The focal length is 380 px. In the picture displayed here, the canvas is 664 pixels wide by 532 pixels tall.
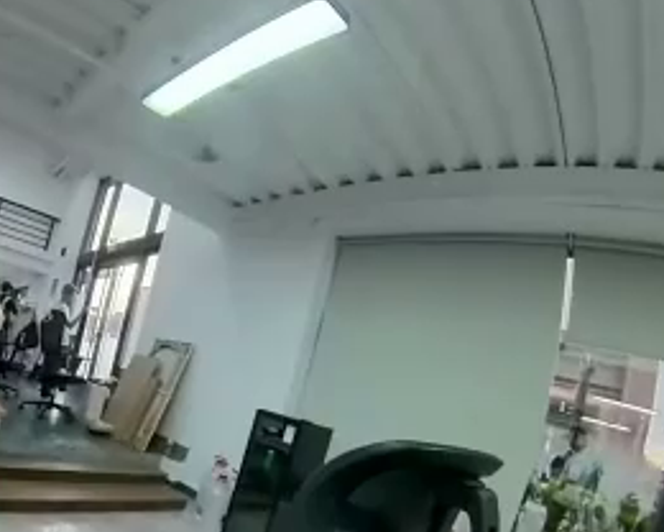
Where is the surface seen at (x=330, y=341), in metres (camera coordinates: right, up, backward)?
(0.004, -0.580, -3.134)

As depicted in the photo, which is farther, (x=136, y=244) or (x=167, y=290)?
(x=136, y=244)

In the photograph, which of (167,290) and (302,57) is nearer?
(302,57)

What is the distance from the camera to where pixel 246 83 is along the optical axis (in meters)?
2.39

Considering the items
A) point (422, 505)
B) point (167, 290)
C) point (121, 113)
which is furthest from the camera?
point (167, 290)

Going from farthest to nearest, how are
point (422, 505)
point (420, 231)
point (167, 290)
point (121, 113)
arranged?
point (167, 290), point (420, 231), point (121, 113), point (422, 505)

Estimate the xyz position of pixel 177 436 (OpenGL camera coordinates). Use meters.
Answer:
(-1.411, -1.588, -3.246)

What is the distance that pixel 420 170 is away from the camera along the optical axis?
3.01m

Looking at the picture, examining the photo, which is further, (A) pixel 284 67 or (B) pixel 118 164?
(B) pixel 118 164

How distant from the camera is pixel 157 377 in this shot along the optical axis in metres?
3.51

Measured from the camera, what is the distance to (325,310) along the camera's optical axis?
10.729 feet

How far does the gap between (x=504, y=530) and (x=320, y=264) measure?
2285 millimetres

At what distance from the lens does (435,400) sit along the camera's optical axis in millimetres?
2632

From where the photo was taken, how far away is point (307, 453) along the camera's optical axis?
2221 mm

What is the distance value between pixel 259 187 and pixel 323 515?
3.41 metres

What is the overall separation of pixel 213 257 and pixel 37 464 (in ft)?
8.59

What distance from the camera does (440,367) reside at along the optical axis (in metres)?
2.72

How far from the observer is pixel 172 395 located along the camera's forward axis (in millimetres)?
3432

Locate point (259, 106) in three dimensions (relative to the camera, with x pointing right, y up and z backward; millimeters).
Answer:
(-406, 1035, -2581)

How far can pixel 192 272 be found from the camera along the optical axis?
4.00 metres

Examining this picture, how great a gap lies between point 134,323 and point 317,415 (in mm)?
3159

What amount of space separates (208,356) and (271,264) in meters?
1.04

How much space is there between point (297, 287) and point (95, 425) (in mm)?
2413
